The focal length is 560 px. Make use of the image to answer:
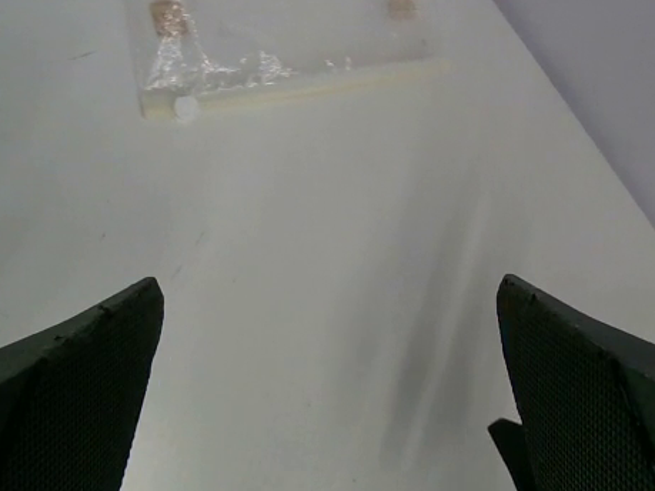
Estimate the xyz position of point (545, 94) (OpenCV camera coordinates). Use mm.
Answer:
(240, -166, 601)

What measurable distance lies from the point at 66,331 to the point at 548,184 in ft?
1.86

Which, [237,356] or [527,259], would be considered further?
[527,259]

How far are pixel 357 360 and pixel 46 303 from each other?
0.20 meters

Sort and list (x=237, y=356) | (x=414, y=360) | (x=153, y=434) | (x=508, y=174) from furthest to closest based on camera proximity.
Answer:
(x=508, y=174)
(x=414, y=360)
(x=237, y=356)
(x=153, y=434)

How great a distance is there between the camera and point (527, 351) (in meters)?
0.13

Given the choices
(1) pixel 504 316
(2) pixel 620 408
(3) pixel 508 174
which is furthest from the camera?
(3) pixel 508 174

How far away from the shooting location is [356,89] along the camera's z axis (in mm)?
405

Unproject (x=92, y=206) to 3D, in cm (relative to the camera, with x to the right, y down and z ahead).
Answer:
(-11.9, -2.0, 28.1)

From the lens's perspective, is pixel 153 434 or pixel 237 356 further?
pixel 237 356

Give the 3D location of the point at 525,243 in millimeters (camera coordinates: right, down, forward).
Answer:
(197, -2, 550)

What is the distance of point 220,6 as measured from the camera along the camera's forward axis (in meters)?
0.34

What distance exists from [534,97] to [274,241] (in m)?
0.38

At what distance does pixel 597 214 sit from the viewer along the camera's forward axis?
660mm

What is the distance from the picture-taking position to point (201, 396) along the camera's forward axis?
12.38 inches

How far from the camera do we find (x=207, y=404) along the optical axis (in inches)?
12.45

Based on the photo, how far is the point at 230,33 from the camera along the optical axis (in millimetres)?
339

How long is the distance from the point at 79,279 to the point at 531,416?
0.23m

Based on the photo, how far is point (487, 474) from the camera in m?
0.48

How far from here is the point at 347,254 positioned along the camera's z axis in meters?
0.39

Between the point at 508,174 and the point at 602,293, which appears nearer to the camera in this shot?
the point at 508,174

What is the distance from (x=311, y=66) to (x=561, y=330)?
1.014 ft

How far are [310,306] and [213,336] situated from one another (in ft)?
0.24
